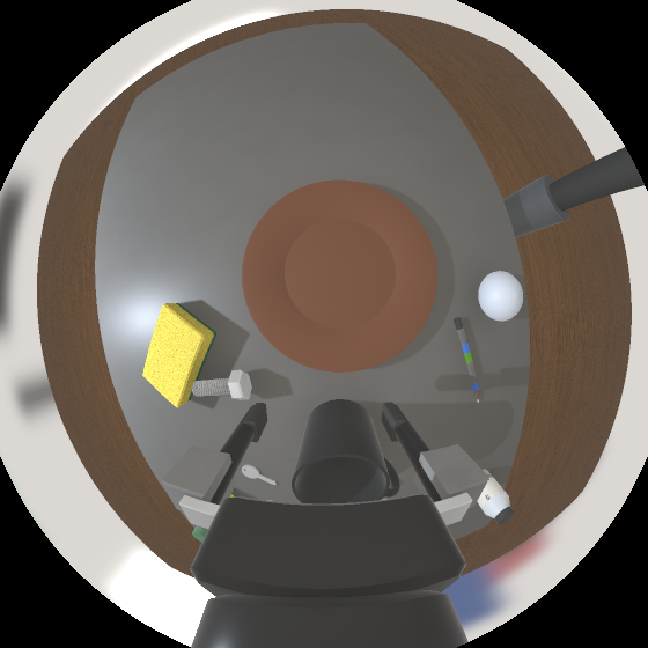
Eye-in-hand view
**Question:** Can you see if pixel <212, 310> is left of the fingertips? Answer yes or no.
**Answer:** Yes.

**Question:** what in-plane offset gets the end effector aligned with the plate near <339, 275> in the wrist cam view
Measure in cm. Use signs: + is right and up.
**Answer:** 2, 11

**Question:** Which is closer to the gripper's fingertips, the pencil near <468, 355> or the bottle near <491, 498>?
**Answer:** pencil

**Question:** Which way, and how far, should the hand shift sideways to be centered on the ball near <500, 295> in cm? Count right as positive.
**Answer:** 18

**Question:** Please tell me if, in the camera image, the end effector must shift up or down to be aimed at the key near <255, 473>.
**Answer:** down

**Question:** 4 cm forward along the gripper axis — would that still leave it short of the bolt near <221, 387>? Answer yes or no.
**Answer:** Yes.

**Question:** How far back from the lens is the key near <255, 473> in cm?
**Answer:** 25

